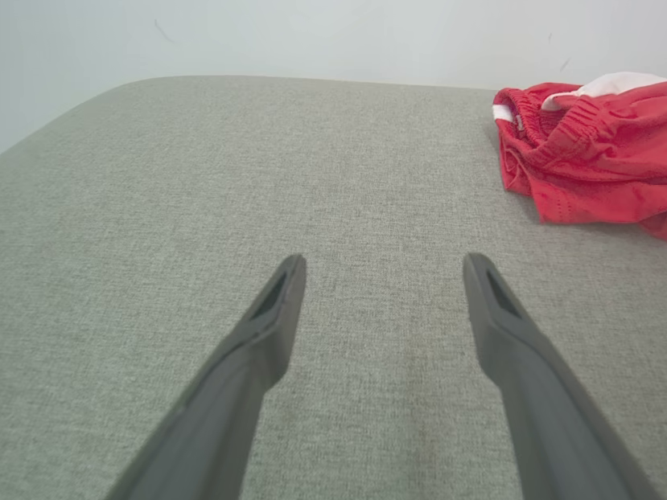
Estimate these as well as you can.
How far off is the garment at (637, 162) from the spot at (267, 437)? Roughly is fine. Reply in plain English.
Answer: About 23 cm, straight-line.
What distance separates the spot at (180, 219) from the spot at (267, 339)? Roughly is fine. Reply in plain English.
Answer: The distance is about 18 cm.
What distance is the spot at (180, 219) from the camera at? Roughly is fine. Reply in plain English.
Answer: Around 24 cm.
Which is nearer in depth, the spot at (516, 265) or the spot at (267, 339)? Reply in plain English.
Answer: It's the spot at (267, 339).
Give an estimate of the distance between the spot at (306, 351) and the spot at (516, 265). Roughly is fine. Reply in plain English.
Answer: That's roughly 12 cm.
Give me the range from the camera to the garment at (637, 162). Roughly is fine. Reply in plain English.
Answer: That's 19 cm.
